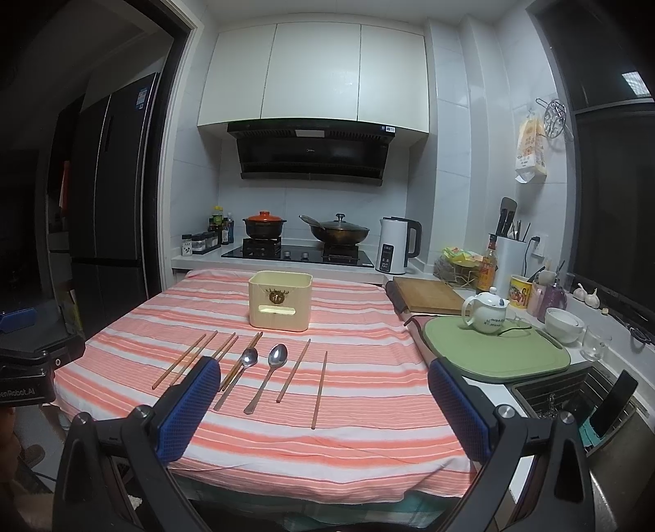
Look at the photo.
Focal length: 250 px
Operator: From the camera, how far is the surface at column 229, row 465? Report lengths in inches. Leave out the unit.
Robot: 9.8
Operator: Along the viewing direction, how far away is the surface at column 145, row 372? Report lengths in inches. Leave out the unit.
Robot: 15.7
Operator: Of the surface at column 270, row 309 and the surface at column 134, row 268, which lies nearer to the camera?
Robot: surface at column 270, row 309
